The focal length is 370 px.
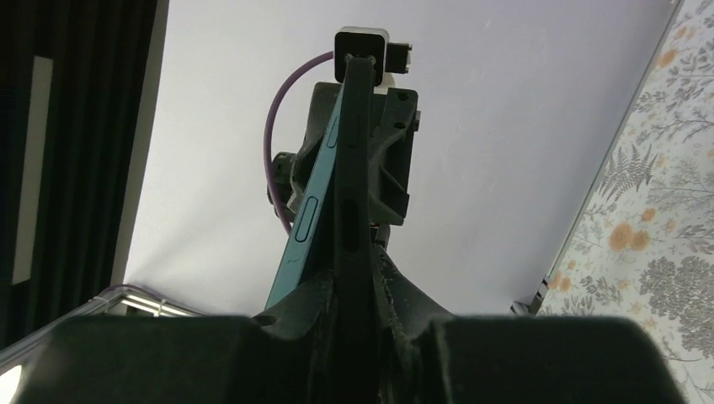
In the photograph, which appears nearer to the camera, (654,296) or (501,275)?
(654,296)

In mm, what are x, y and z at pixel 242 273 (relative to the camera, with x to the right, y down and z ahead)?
(-286, 163, 883)

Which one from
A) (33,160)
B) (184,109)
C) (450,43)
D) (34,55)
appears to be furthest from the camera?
(33,160)

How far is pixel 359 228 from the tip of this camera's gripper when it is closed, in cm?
4.0

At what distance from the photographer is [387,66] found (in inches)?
11.45

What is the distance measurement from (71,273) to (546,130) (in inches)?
105.51

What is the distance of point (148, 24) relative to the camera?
2176mm

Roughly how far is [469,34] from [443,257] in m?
0.468

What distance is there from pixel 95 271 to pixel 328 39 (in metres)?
2.504

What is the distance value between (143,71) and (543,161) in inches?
94.94

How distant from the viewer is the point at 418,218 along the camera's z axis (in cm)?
80.6

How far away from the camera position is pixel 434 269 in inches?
32.64

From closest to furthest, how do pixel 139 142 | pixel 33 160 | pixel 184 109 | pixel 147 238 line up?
pixel 184 109 → pixel 147 238 → pixel 33 160 → pixel 139 142

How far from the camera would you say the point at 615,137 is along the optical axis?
667 mm

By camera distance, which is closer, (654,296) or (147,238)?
(654,296)

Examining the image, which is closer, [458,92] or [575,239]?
[575,239]

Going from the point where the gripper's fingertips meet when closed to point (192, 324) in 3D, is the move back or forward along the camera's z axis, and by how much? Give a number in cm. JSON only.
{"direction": "back", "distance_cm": 11.6}

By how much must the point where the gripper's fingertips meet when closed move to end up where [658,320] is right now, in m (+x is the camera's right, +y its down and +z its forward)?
(0.366, 0.122, 0.292)

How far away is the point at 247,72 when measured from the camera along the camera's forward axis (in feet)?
2.540

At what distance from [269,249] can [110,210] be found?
81.34 inches

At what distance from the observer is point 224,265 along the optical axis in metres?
0.884

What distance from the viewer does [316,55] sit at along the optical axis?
0.751 meters

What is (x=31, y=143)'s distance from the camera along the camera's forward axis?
1709 mm

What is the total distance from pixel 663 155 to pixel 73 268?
2.827m

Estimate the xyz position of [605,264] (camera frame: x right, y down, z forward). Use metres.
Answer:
(0.384, 0.092, 0.565)

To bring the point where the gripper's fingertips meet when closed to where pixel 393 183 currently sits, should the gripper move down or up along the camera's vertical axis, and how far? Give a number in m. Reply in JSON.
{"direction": "up", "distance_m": 0.033}

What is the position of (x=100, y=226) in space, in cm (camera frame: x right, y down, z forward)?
(-169.3, 13.4, 234.7)
